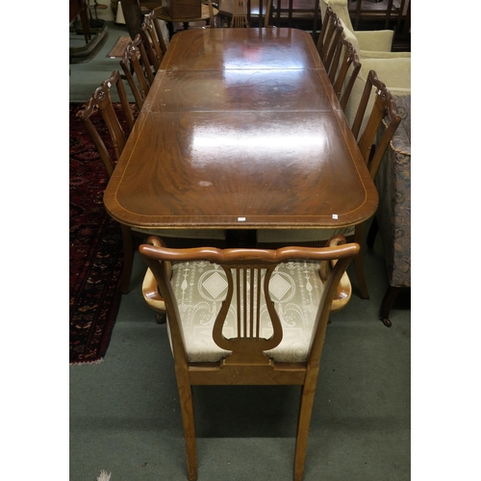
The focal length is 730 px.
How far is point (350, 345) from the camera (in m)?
3.130
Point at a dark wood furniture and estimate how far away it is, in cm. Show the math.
Location: (240, 139)
Opposite edges: (127, 143), (352, 138)
Span in the image = sqrt((352 - 127)^2 + (143 - 138)^2) = 225 px
Actual span ≈ 90.1 cm
Distance from the camera = focal length * actual span / span in the image = 730 * 90.1 / 225 = 292.3 cm
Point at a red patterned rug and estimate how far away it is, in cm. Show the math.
Location: (91, 250)
Opposite edges: (84, 104), (95, 362)
Span in the image = sqrt((95 - 84)^2 + (362 - 104)^2) = 258 px
Actual span ≈ 127.6 cm
Distance from the camera = focal length * actual span / span in the image = 730 * 127.6 / 258 = 361.0 cm
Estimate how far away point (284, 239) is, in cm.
304.6
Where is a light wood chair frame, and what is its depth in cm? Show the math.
Location: (117, 145)
Opposite edges: (104, 82), (127, 290)
Span in the image = sqrt((127 - 104)^2 + (290 - 82)^2) = 209 px
Actual span ≈ 87.2 cm
Distance from the camera = focal length * actual span / span in the image = 730 * 87.2 / 209 = 304.6 cm
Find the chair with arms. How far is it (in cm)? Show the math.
Location: (395, 209)
Opposite edges: (390, 326), (399, 97)
Span in the image = sqrt((399 - 390)^2 + (326 - 97)^2) = 229 px
Actual span ≈ 95.6 cm
Distance from the camera = focal length * actual span / span in the image = 730 * 95.6 / 229 = 304.8 cm
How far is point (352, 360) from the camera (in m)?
3.069
